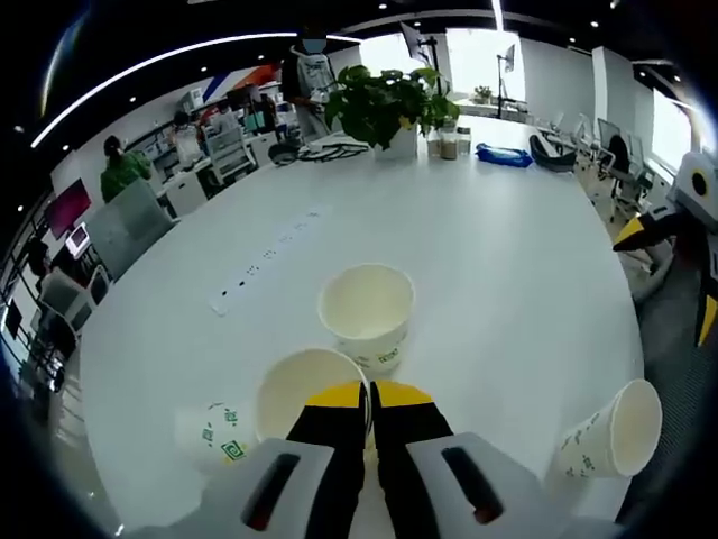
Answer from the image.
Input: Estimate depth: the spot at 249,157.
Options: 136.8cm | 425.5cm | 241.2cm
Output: 241.2cm
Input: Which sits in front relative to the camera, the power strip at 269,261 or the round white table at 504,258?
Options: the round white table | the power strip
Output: the round white table
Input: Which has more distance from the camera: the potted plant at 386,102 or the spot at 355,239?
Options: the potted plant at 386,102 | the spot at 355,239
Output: the potted plant at 386,102
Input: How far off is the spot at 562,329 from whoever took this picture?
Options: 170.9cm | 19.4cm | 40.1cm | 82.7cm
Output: 19.4cm
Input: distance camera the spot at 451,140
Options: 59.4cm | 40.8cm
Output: 59.4cm
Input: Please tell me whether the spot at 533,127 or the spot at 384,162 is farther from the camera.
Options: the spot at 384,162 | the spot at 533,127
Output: the spot at 533,127
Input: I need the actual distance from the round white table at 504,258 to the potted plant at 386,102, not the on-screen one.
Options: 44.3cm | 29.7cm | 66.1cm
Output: 44.3cm
